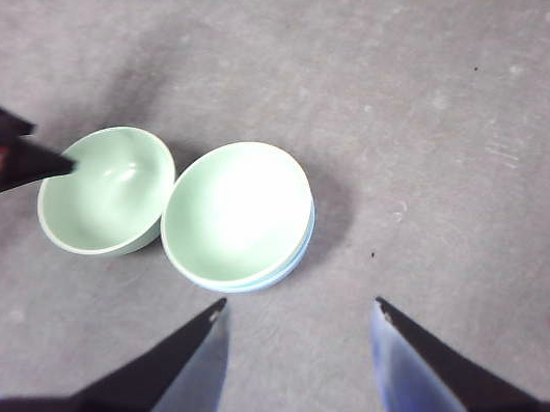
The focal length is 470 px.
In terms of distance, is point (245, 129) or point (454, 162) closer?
point (454, 162)

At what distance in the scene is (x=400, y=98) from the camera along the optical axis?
49.9 centimetres

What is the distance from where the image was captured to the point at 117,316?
457 mm

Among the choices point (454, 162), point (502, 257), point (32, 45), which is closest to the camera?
point (502, 257)

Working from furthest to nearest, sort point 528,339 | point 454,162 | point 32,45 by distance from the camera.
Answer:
point 32,45
point 454,162
point 528,339

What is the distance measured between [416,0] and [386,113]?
0.531 ft

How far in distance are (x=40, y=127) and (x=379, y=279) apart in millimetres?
433

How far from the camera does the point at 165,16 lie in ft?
2.031

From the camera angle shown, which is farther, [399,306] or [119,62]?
[119,62]

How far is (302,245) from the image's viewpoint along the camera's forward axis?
39.9 centimetres

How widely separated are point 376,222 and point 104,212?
27.9 cm

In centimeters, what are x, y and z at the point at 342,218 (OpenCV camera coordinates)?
(6.7, 1.2, 45.4)

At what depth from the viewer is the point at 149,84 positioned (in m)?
0.576

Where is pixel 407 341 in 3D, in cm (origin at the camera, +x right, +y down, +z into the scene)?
(2.9, 3.0, 10.0)

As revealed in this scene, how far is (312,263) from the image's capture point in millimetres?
441

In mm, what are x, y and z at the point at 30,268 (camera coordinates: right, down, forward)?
(-251, 65, 498)

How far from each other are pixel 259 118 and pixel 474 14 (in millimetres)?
270

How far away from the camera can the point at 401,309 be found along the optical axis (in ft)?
1.331

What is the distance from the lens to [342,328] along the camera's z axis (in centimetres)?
41.0

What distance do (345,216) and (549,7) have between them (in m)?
0.333

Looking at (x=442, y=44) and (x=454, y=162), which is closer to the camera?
(x=454, y=162)

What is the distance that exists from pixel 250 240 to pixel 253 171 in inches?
2.67

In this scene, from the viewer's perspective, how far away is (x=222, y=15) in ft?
1.972
